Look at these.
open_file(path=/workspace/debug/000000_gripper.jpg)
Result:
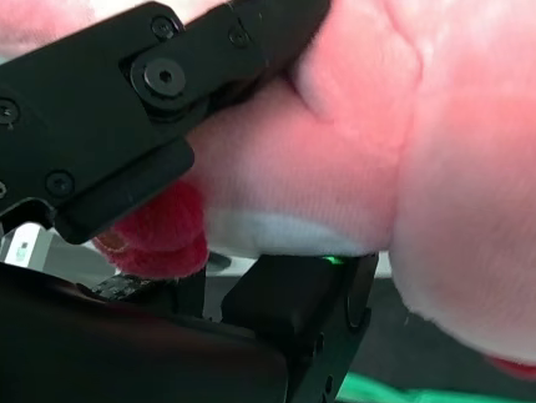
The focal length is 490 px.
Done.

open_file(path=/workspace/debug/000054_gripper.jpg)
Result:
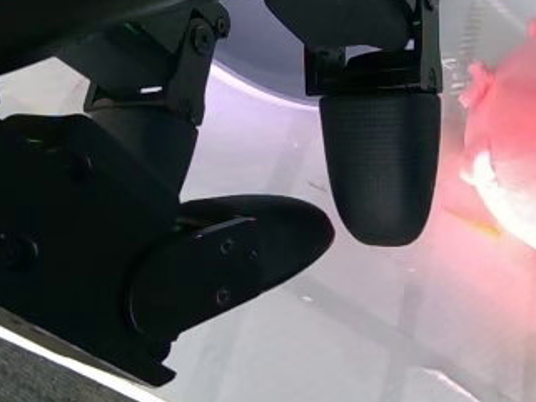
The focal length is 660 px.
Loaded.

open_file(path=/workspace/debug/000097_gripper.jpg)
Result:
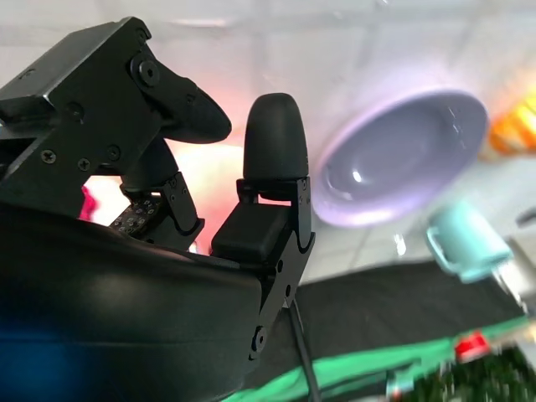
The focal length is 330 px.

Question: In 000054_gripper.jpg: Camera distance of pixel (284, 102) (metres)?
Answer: 0.304

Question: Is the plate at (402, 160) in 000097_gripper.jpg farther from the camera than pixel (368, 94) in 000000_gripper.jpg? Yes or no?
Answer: Yes

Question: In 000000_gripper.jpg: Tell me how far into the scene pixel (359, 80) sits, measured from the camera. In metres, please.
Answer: 0.095

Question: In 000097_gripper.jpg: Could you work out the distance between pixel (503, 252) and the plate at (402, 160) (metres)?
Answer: 0.214

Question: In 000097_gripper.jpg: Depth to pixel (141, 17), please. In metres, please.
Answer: 0.196

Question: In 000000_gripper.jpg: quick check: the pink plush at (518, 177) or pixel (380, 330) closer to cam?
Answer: pink plush at (518, 177)

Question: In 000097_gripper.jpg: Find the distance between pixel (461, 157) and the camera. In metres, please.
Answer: 0.370

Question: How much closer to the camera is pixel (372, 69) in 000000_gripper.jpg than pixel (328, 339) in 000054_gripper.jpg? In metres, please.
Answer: 0.195

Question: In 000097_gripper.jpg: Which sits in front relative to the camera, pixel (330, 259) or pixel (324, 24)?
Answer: pixel (324, 24)

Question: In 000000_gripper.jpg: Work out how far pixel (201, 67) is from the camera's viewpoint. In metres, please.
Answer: 0.079

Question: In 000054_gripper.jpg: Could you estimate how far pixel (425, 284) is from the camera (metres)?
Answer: 0.334

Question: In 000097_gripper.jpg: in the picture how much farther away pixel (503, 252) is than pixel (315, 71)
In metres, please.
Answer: 0.188

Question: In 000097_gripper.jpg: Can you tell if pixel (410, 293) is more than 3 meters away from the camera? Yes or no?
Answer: No

